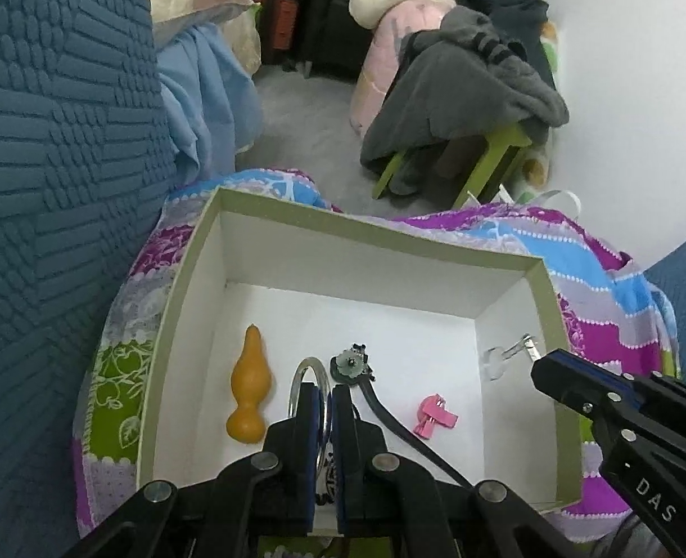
### Where in the image can you see the clothes-covered green stool?
x=472, y=93

### Can the camera see the orange gourd pendant right now? (yes/no)
yes

### Point to a pink clip.
x=435, y=418

### Distance of the white open box at x=376, y=257 from the lens?
9.4 inches

